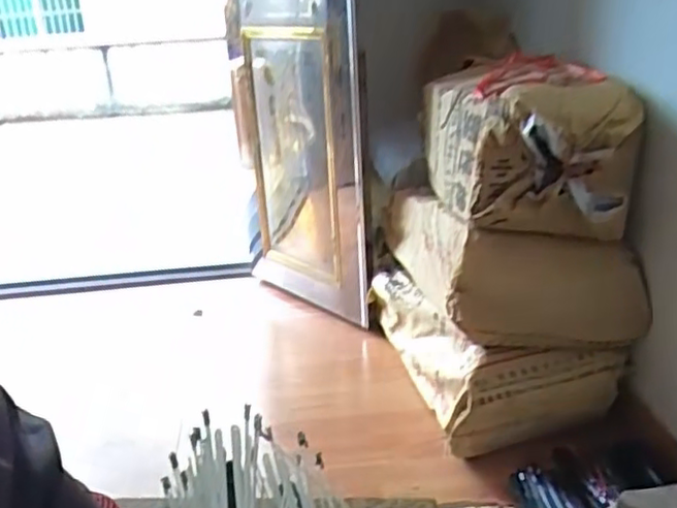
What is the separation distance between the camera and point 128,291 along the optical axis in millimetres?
2842

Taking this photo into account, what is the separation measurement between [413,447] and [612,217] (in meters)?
0.73

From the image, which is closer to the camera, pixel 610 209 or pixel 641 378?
pixel 610 209

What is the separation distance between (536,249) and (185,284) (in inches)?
68.08

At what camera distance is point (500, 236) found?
4.869ft

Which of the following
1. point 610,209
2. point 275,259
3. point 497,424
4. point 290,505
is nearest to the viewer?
point 290,505

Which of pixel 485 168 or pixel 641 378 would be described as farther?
pixel 641 378

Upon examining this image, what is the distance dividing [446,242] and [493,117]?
14.82 inches

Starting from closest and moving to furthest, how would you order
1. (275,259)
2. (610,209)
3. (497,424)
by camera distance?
(610,209) → (497,424) → (275,259)

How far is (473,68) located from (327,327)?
104.0 centimetres

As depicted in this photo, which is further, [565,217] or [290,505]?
[565,217]

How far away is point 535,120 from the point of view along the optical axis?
1.25 meters

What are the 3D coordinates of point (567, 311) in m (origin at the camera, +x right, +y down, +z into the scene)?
(0.480, 0.121, 1.460)

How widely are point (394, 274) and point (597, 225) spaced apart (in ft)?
2.33

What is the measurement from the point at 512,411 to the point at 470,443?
0.12 meters

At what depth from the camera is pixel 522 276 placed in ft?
4.84

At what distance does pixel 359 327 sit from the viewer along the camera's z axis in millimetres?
2291

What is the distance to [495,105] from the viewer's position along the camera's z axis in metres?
1.32

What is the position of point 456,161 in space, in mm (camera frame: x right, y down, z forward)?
(263, -206, 1534)

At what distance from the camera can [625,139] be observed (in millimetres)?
1389

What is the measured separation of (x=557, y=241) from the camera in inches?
57.90

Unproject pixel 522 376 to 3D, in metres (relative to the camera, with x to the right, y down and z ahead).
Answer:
(0.413, 0.275, 1.553)

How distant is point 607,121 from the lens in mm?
1356
